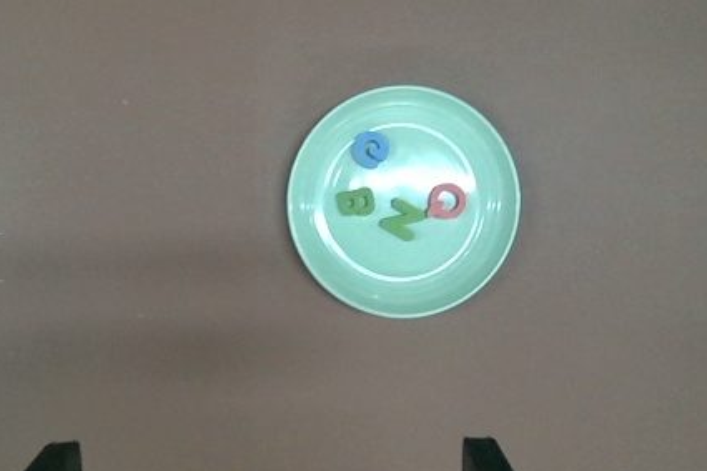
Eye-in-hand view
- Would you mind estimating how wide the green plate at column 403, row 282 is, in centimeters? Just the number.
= 20.0
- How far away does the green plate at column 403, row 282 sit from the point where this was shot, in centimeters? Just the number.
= 56.6
